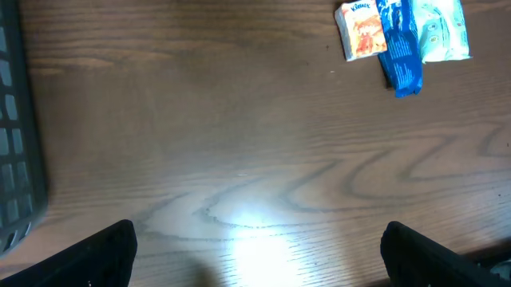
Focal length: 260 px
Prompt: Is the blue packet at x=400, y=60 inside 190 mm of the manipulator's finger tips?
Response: No

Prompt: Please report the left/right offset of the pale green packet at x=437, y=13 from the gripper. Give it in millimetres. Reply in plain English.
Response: In the left-right direction, the pale green packet at x=437, y=13 is displaced from the claw by 262 mm right.

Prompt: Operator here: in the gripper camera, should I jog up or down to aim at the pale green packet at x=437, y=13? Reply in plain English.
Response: Aiming the end effector at the pale green packet at x=437, y=13 requires, in the camera image, a move up.

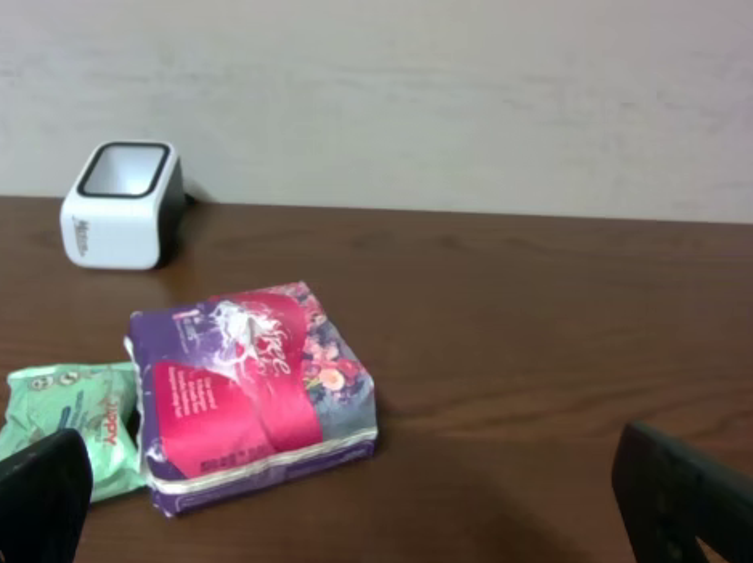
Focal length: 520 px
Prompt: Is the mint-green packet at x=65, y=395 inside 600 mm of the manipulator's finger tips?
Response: Yes

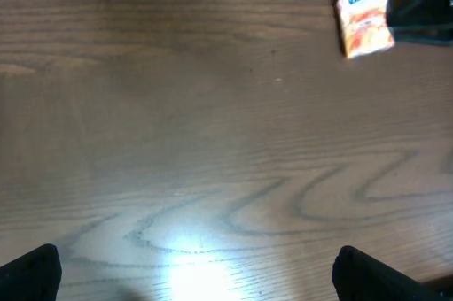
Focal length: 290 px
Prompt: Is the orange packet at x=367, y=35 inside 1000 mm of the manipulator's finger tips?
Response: Yes

